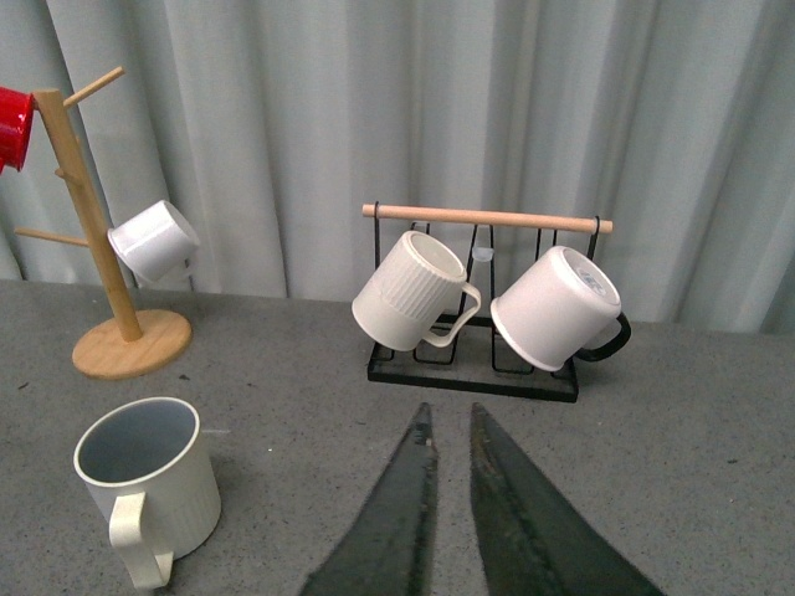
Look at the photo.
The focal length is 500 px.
Operator: How long is the cup at pixel x=142, y=460?
A. 3 centimeters B. 12 centimeters C. 6 centimeters
Robot: B. 12 centimeters
Operator: The cup at pixel x=142, y=460 is how far from the camera?
A. 21 centimeters B. 67 centimeters C. 38 centimeters D. 119 centimeters
Robot: C. 38 centimeters
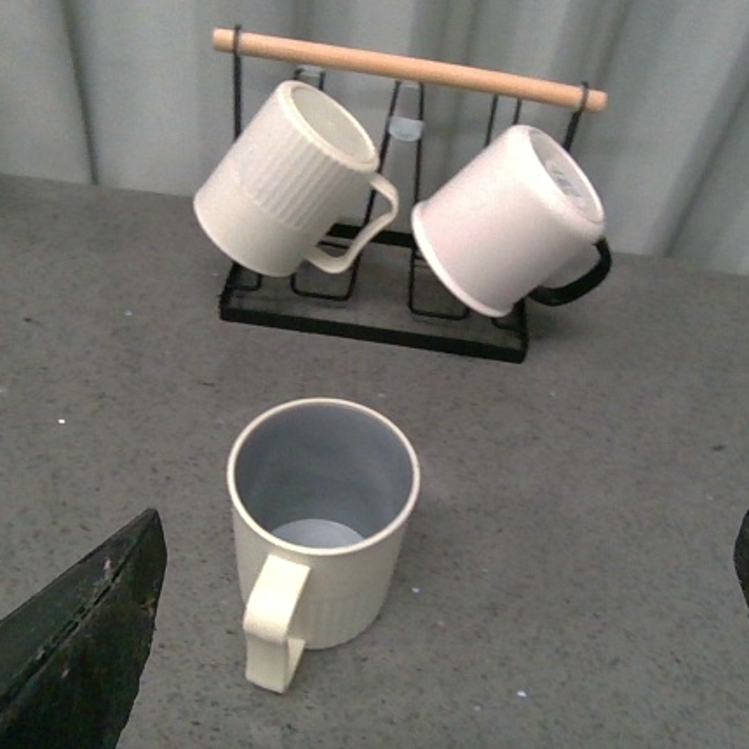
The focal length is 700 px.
Operator: The cup at pixel x=323, y=469 is how far from the camera?
A. 72 centimeters B. 9 centimeters C. 17 centimeters D. 35 centimeters
Robot: D. 35 centimeters
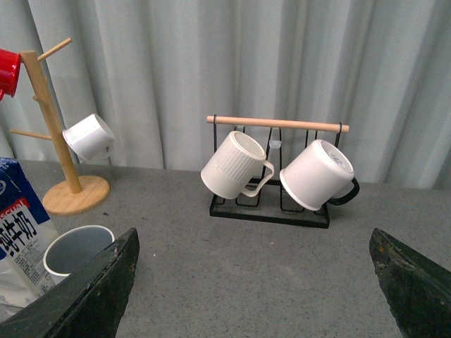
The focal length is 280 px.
Operator: The wooden mug tree at pixel x=75, y=195 is how far from the camera?
A. 59 centimeters B. 88 centimeters
Robot: A. 59 centimeters
